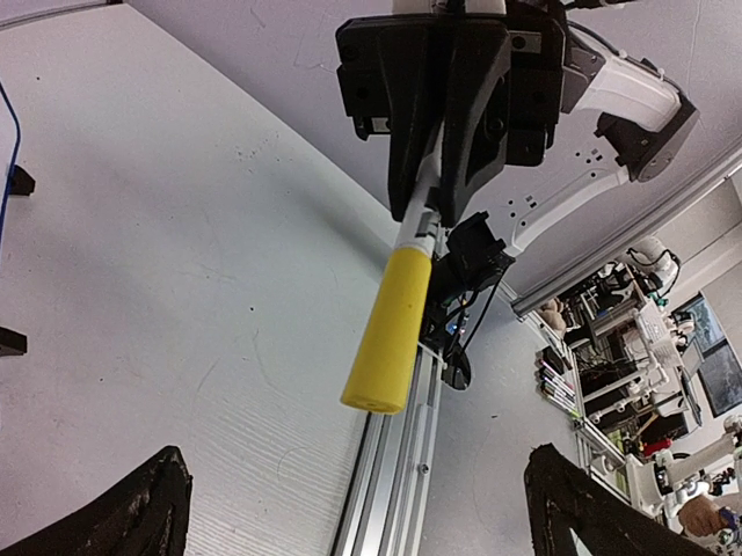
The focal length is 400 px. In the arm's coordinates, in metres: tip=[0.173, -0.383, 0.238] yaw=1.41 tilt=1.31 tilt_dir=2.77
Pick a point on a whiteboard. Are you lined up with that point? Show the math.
Whiteboard: at (194, 260)
Spot straight below the gripper: (162, 522)
Error right in the picture ≈ -0.039 m, ignoring height (the point only appears right of the landing spot because of the viewpoint)
Error up in the picture ≈ 0.244 m
Picture right, in the arm's axes = (cos(yaw), sin(yaw)) = (cos(1.41), sin(1.41)) = (0.160, 0.987)
Picture up, in the arm's axes = (-sin(yaw), cos(yaw)) = (-0.987, 0.160)
Move = error right × picture right + error up × picture up = -0.039 × (0.160, 0.987) + 0.244 × (-0.987, 0.160) = (-0.247, 0.001) m
Goal = tip + move = (0.173, -0.383) + (-0.247, 0.001) = (-0.074, -0.382) m
Length of the move = √((-0.247)² + 0.001²) = 0.247 m
Lined up (within 0.02 m)? 0.247 ≥ 0.02, so no
